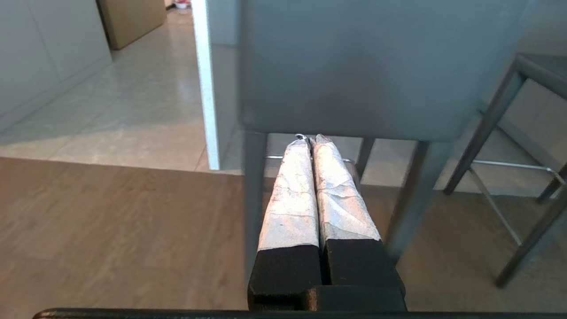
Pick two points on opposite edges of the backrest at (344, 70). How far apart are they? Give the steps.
True span ≈ 35.0 cm
Endpoints: (240, 70), (490, 70)
Span in the image = 490 − 240 = 250 px
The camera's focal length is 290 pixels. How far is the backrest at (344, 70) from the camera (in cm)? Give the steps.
Distance = focal length × true span ÷ span in the image = 290 × 35.0 ÷ 250 = 40.6 cm
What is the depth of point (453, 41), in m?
0.377
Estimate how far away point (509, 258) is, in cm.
93.3
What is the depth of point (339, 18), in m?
0.359
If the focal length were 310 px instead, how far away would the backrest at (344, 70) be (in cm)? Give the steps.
Distance = focal length × true span ÷ span in the image = 310 × 35.0 ÷ 250 = 43.4 cm
